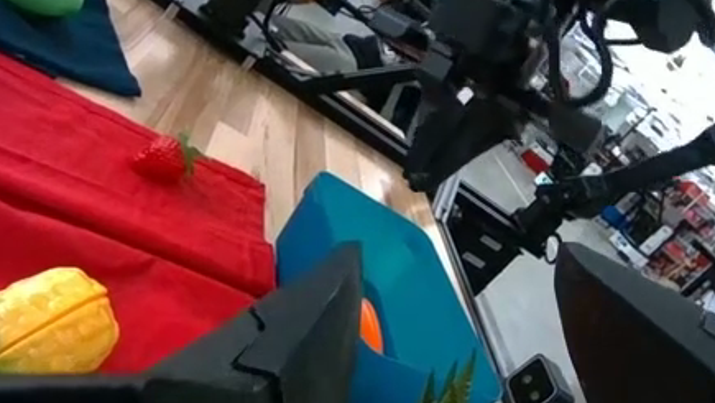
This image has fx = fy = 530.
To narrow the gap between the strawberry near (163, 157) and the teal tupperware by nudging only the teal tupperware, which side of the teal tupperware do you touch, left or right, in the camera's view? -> Right.
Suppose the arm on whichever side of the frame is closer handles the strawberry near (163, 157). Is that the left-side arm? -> Yes.
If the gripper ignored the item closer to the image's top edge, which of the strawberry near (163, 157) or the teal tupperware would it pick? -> The teal tupperware.
